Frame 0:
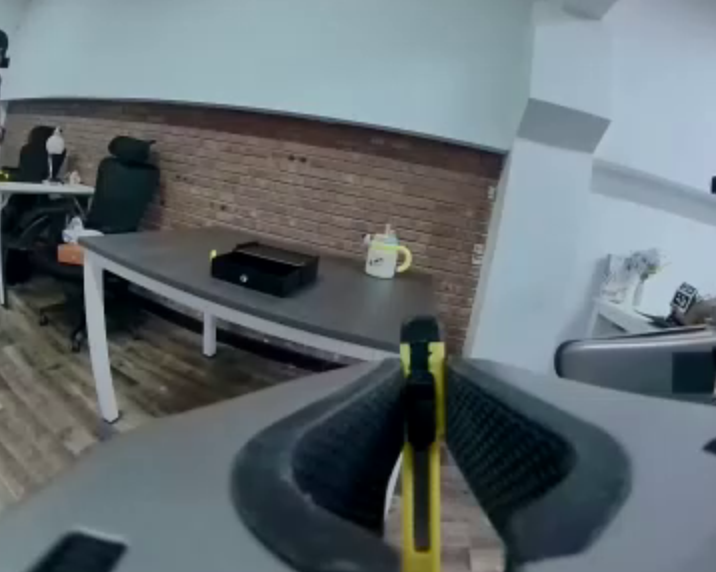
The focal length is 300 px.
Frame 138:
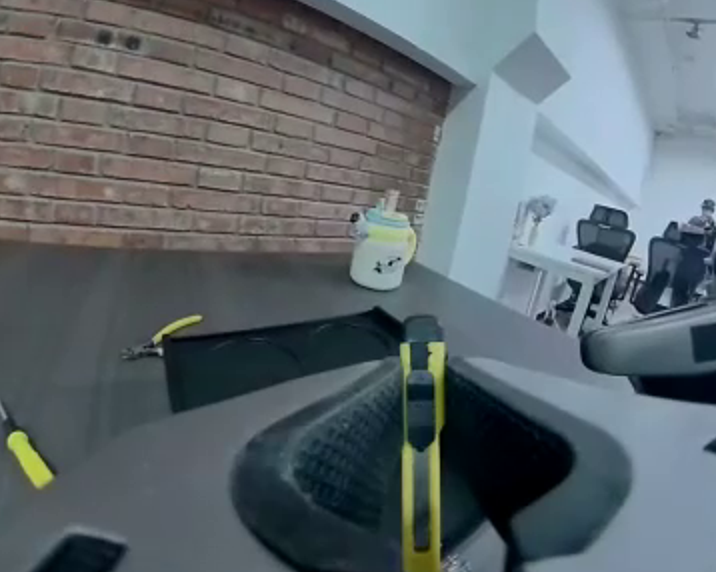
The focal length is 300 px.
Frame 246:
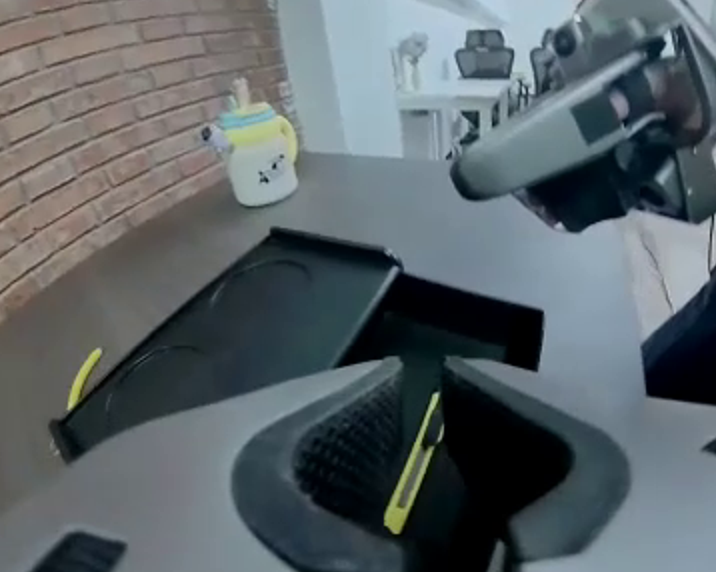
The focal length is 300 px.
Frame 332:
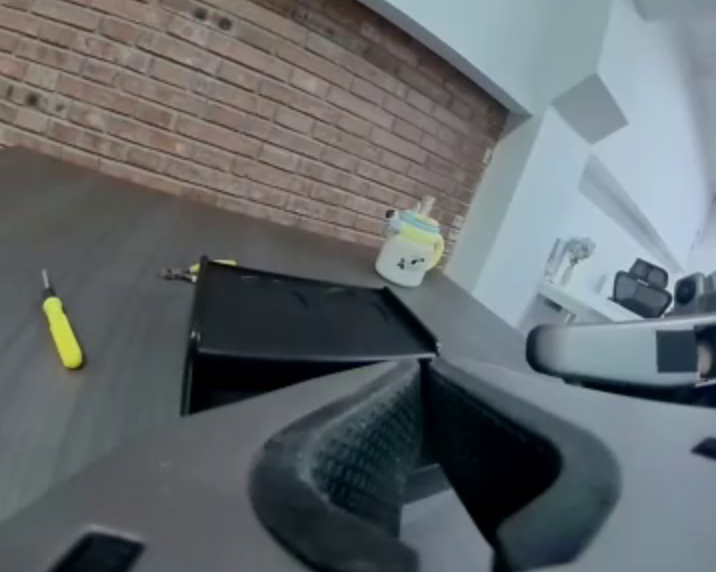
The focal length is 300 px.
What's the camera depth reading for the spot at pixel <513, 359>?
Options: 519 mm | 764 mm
519 mm
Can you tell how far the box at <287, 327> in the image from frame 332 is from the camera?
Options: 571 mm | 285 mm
285 mm
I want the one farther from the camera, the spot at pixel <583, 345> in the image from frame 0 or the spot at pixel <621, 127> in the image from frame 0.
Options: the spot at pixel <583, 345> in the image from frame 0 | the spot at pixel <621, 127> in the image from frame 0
the spot at pixel <621, 127> in the image from frame 0
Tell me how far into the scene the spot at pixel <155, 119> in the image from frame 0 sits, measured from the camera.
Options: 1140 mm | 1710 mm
1710 mm
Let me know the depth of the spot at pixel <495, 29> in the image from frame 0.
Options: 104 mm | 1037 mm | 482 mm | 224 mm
1037 mm
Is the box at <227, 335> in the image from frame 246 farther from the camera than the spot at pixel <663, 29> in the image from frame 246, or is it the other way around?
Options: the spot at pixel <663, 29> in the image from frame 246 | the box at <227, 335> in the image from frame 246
the box at <227, 335> in the image from frame 246
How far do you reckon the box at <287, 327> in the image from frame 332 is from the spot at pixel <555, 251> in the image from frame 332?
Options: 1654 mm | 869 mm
1654 mm
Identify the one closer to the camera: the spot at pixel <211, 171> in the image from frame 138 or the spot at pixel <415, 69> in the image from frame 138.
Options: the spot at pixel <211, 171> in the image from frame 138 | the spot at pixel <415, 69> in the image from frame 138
the spot at pixel <211, 171> in the image from frame 138
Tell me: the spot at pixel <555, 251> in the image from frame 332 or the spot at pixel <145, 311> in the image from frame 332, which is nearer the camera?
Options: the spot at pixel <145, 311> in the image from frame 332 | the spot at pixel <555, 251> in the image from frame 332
the spot at pixel <145, 311> in the image from frame 332
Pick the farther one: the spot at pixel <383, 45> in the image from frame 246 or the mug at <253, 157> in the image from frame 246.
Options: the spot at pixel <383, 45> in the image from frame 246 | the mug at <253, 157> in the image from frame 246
the spot at pixel <383, 45> in the image from frame 246
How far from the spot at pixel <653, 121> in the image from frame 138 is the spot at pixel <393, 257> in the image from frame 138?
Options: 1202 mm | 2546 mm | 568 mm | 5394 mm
5394 mm
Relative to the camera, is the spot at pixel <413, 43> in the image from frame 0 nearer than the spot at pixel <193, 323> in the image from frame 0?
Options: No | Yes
Yes
